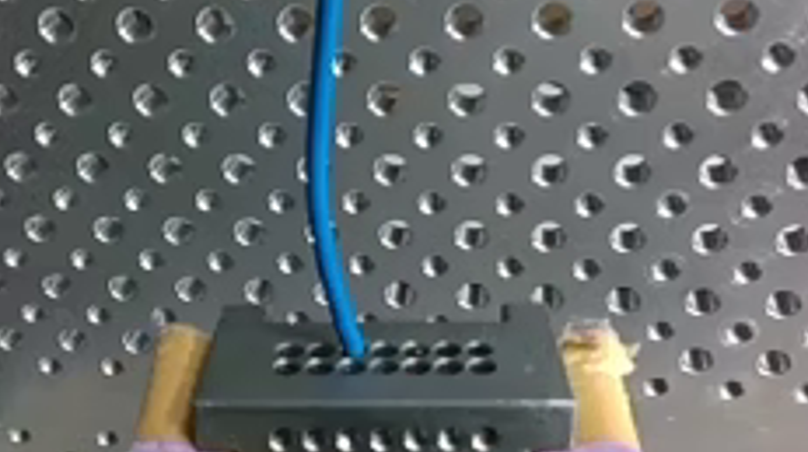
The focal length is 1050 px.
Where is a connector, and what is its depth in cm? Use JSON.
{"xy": [383, 401], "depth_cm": 10.7}
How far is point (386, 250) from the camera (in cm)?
28.0
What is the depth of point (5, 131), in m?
0.274
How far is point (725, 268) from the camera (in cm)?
27.0
